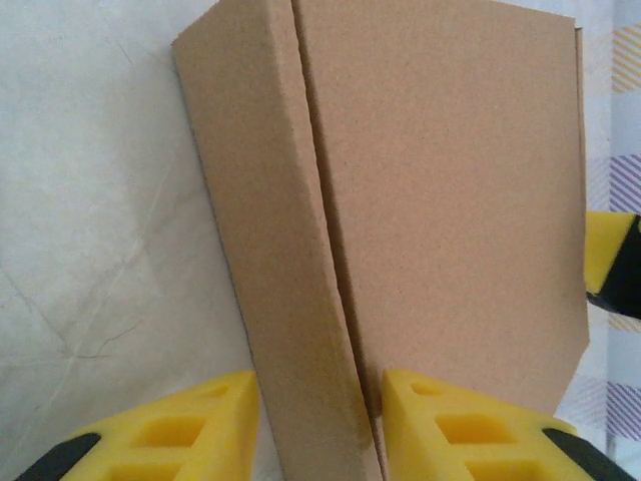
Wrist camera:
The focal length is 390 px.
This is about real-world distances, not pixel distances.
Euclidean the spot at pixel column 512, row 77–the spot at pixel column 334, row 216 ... 10.4cm
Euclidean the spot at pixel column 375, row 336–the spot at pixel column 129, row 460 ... 5.3cm
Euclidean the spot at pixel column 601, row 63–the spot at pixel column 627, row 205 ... 21.7cm
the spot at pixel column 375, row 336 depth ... 8.9cm
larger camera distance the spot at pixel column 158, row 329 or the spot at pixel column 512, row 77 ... the spot at pixel column 512, row 77
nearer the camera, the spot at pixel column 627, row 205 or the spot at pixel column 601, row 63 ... the spot at pixel column 601, row 63
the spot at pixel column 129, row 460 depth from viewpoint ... 5.7cm
